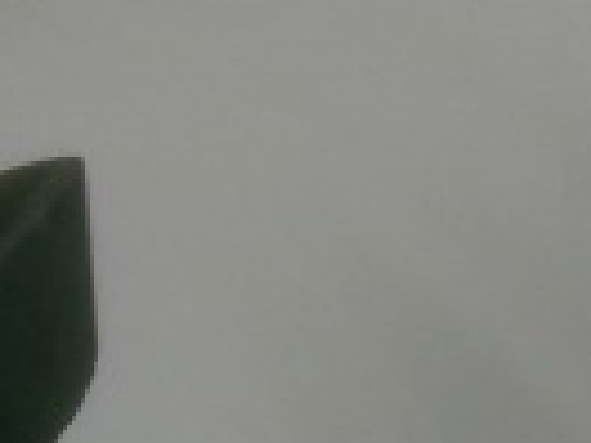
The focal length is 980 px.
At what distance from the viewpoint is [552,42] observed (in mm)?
261

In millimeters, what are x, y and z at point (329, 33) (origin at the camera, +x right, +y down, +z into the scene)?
(10, -53, 271)

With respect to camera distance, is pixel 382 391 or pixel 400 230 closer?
pixel 382 391

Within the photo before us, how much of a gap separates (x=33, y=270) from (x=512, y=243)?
0.532 ft

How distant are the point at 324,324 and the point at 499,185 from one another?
2.20 inches

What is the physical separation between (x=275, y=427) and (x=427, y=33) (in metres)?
0.12

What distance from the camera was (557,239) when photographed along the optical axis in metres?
0.23

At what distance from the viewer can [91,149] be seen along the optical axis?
10.11 inches

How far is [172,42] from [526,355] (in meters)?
0.13

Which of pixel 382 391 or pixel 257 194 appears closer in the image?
pixel 382 391

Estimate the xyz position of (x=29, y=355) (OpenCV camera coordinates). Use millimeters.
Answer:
(-22, 11, 84)

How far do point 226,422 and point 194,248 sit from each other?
0.04m

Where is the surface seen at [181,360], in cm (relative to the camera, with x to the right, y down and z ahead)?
(-2.5, 3.1, 22.3)

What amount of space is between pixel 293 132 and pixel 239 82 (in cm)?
2.3

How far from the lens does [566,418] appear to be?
206 millimetres

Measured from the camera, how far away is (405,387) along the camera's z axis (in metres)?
0.21

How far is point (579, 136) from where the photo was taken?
9.60 inches

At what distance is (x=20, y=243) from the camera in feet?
0.27

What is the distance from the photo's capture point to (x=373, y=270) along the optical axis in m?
0.23

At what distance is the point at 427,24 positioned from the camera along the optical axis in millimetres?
268
